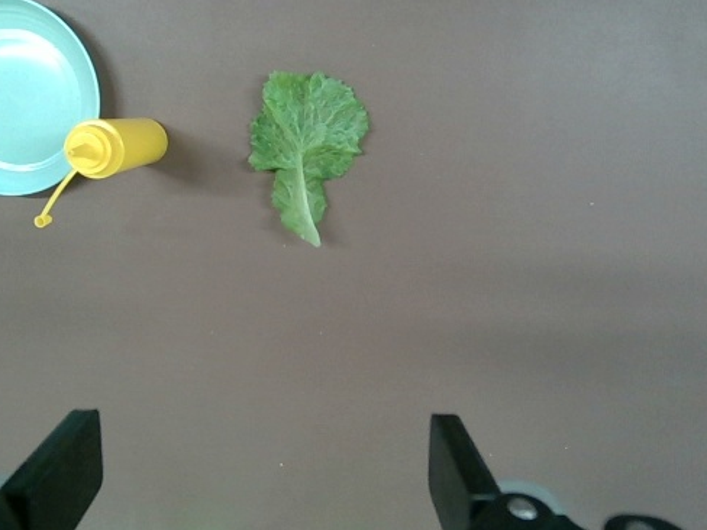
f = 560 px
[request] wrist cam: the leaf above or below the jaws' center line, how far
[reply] Target offset 11 cm up.
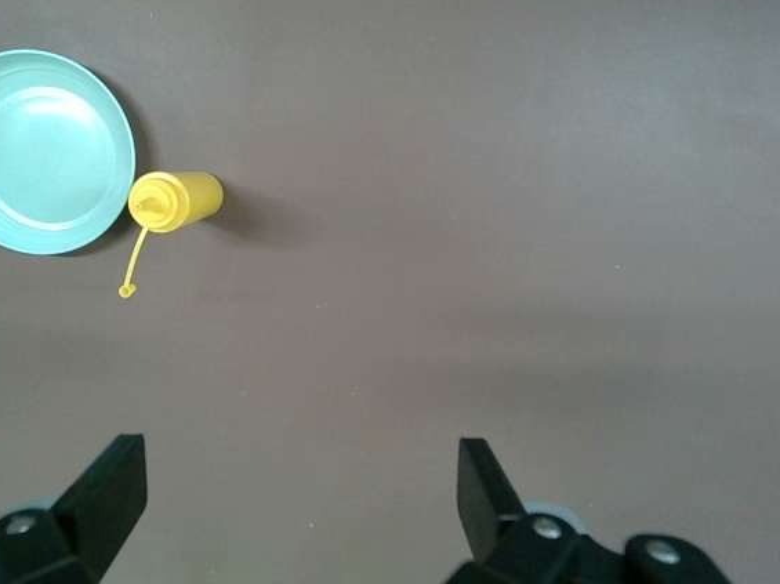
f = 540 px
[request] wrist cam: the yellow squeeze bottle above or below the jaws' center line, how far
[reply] Target offset 7 cm up.
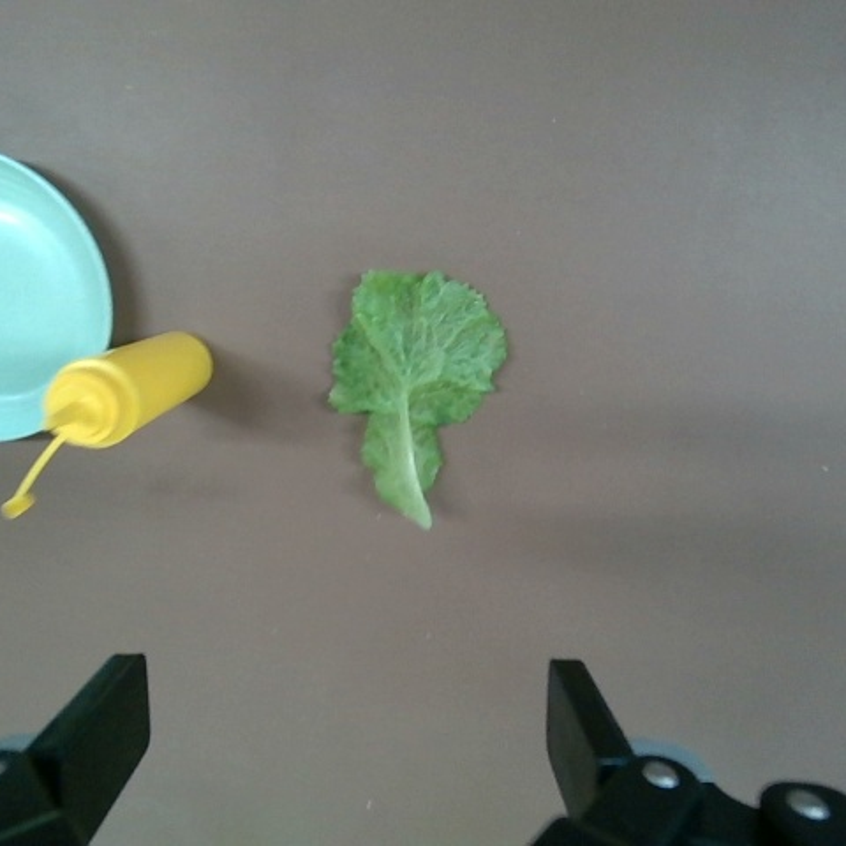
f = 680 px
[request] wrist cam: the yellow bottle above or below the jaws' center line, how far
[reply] Target offset 5 cm up.
